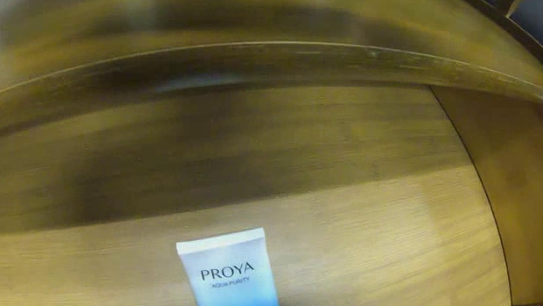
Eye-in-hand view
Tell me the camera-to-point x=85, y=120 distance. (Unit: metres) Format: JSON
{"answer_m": 0.182}
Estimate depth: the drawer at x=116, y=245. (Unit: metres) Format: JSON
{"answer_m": 0.139}
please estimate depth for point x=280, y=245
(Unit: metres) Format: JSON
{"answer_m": 0.155}
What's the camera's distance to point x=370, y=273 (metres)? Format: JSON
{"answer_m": 0.151}
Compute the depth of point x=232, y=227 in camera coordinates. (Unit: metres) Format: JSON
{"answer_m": 0.156}
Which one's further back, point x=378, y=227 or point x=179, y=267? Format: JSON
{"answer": "point x=378, y=227"}
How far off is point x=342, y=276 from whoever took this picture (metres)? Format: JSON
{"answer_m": 0.149}
